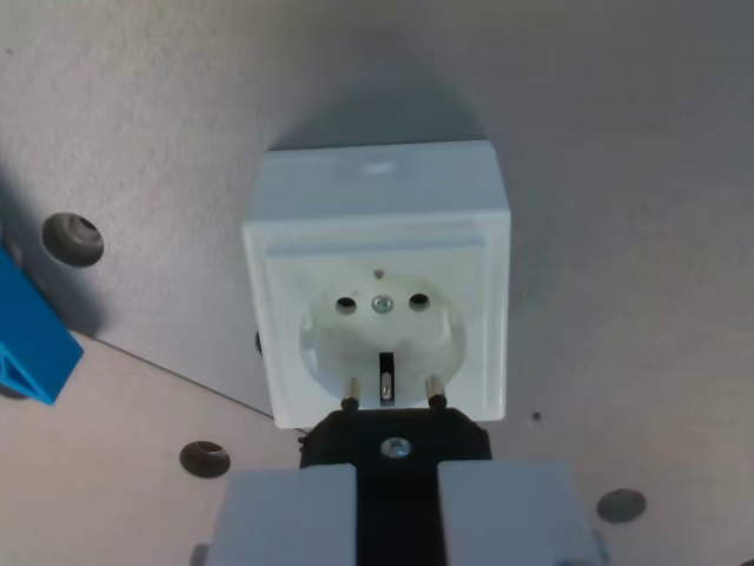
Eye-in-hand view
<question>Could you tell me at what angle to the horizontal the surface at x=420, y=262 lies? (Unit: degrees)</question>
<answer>About 10 degrees</answer>
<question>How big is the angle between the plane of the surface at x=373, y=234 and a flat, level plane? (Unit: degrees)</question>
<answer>About 34 degrees</answer>
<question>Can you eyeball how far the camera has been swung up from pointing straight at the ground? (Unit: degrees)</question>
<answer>About 31 degrees</answer>
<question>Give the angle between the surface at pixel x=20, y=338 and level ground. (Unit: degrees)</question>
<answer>About 88 degrees</answer>
